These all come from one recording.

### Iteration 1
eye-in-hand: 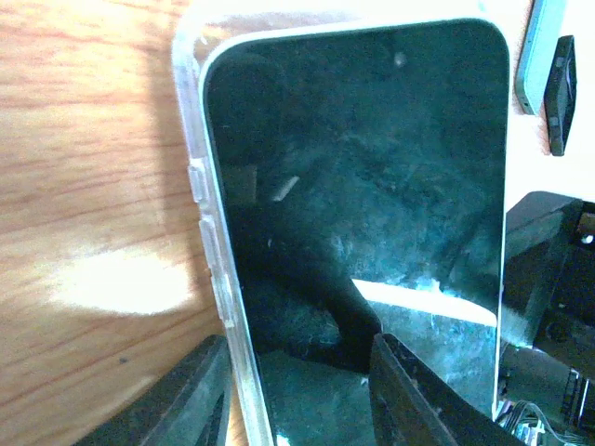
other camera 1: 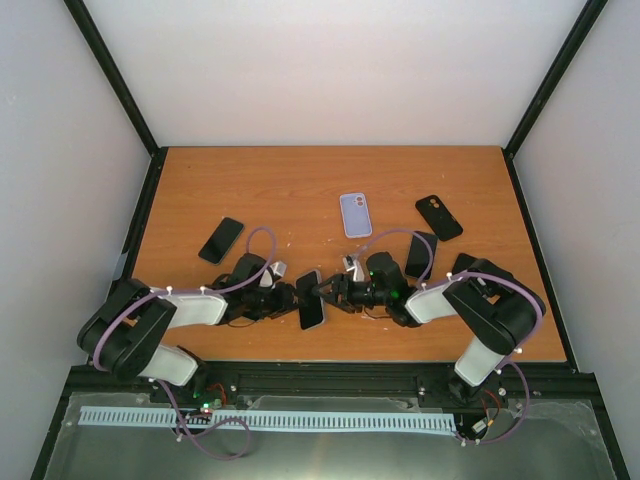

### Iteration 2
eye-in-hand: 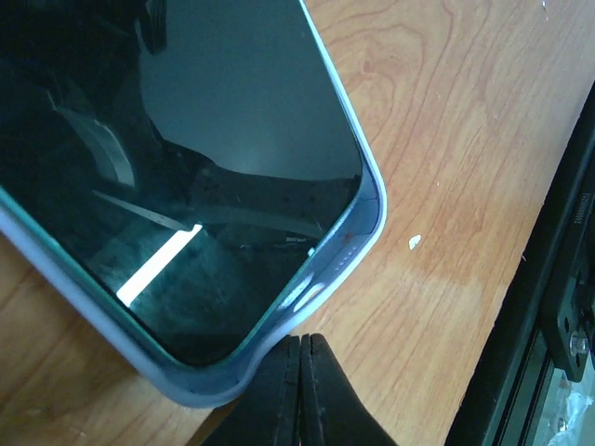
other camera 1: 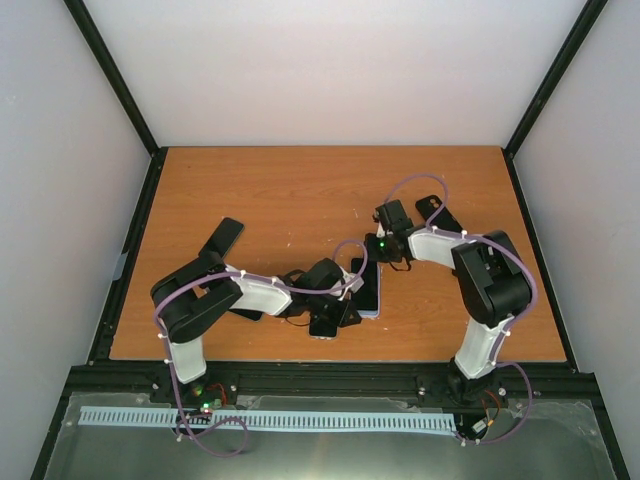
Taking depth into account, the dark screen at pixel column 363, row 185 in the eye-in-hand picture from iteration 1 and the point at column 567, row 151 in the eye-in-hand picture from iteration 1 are 64.3 centimetres apart.
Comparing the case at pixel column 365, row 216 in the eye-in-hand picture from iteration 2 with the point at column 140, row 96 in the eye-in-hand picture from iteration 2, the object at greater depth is the case at pixel column 365, row 216 in the eye-in-hand picture from iteration 2.
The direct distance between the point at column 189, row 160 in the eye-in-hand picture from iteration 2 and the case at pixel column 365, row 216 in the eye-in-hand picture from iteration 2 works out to 5.3 centimetres.
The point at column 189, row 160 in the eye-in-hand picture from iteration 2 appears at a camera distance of 7.1 centimetres.
